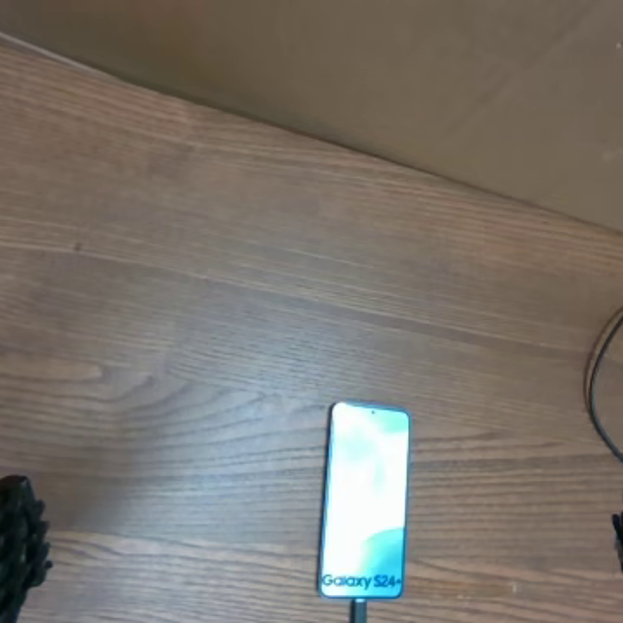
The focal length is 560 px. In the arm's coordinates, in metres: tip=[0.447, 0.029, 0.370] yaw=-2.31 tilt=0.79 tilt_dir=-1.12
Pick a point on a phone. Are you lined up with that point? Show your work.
Phone: pixel (362, 563)
Spot straight below the gripper: (148, 470)
Error right in the image ≈ 0.178 m
Error up in the image ≈ -0.073 m
Image right, in the arm's axes = (cos(yaw), sin(yaw)) = (cos(-2.31), sin(-2.31)) = (-0.674, -0.739)
Image up, in the arm's axes = (-sin(yaw), cos(yaw)) = (0.739, -0.674)
Move = error right × image right + error up × image up = 0.178 × (-0.674, -0.739) + (-0.073) × (0.739, -0.674) = (-0.174, -0.082) m
New position = tip + move = (0.447, 0.029) + (-0.174, -0.082) = (0.273, -0.053) m
Length of the move = √((-0.174)² + (-0.082)²) = 0.192 m
Lined up (within 0.02 m)? 0.192 ≥ 0.02, so no
